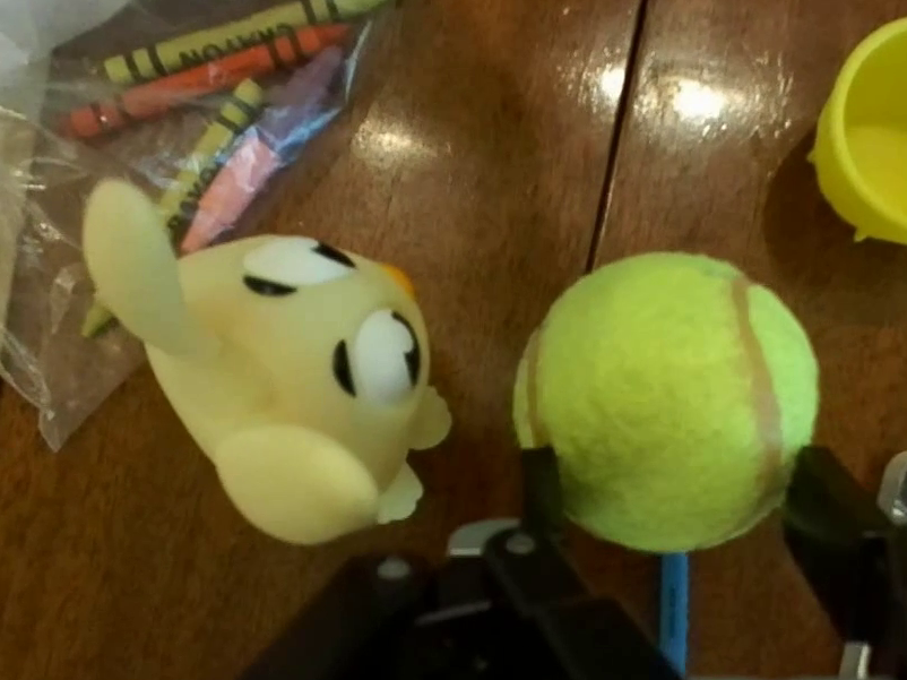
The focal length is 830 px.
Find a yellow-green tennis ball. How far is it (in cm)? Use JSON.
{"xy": [670, 401], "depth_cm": 14.6}
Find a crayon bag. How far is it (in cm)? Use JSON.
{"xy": [172, 103], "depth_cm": 23.1}
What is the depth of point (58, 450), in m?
0.23
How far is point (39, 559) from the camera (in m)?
0.23
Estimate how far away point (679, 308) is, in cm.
15.0
